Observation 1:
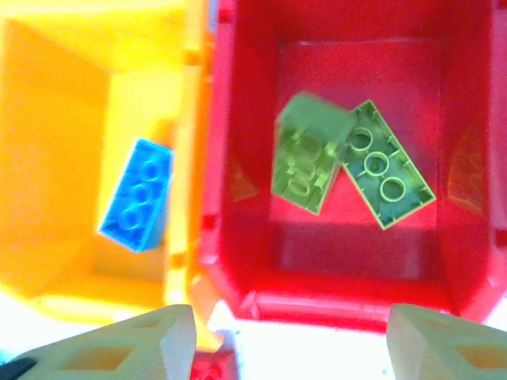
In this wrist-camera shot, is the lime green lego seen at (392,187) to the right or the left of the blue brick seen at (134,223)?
Right
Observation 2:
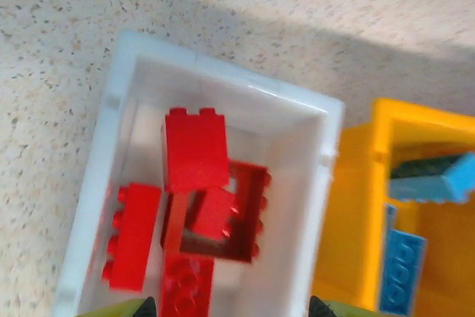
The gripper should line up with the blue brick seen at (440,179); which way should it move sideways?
Right
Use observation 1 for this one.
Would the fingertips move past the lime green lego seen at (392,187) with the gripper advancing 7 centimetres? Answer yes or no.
No
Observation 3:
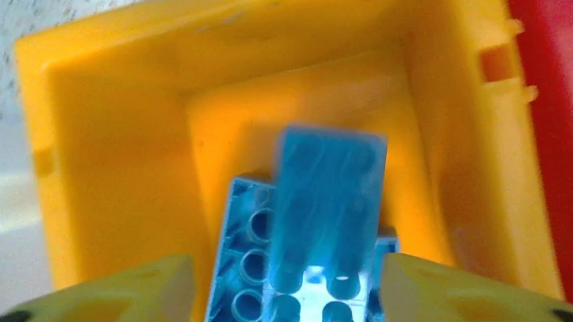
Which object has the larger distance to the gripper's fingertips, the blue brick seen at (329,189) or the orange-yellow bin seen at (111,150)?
The orange-yellow bin
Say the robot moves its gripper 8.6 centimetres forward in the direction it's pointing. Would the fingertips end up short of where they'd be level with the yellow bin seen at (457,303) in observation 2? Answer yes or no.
Yes
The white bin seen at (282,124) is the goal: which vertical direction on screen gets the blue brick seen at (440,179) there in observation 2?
Up
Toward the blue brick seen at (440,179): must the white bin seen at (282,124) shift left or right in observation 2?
Right
